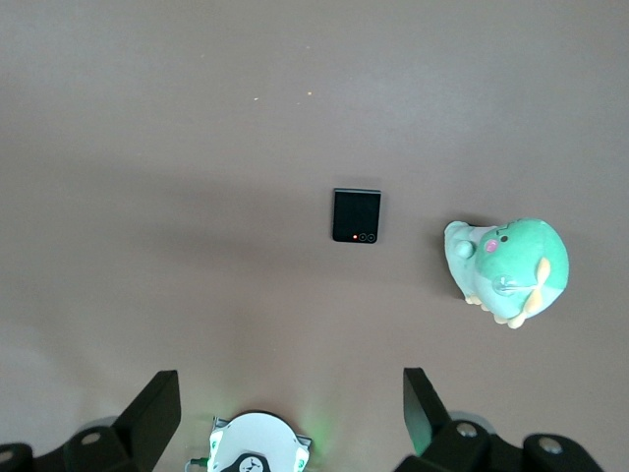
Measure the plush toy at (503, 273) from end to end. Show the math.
Physical size ≈ 15.7 cm
Edges: (452, 276), (568, 271)
Size in pixels = √((568 − 452)² + (276 − 271)²) = 116 px
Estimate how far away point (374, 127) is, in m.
0.57
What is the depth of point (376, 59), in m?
0.54
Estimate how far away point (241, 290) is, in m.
0.64
